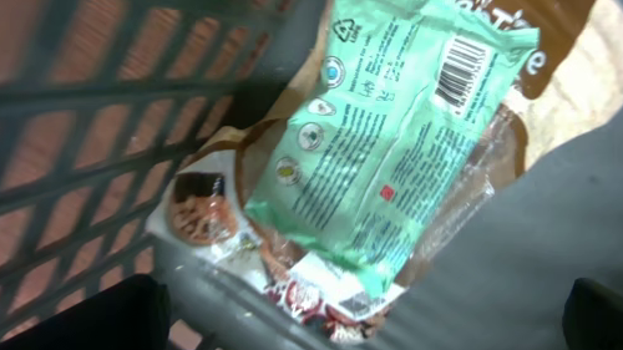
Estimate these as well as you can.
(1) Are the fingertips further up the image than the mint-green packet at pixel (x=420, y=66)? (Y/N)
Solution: N.
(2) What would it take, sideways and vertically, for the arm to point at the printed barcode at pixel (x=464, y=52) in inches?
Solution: 1.7 inches right and 1.5 inches up, roughly.
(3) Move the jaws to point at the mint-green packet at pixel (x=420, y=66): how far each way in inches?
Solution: It needs 1.0 inches right and 1.3 inches up.
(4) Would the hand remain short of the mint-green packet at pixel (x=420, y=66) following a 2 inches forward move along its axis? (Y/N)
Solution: Y
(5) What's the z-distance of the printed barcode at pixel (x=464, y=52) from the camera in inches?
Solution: Roughly 6.2 inches.
